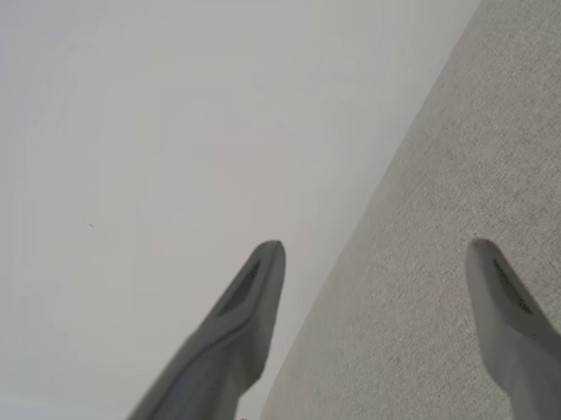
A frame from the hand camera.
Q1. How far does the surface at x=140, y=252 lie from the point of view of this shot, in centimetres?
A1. 78 cm

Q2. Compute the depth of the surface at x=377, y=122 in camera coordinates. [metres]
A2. 0.61 m

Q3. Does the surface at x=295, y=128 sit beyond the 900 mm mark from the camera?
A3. No

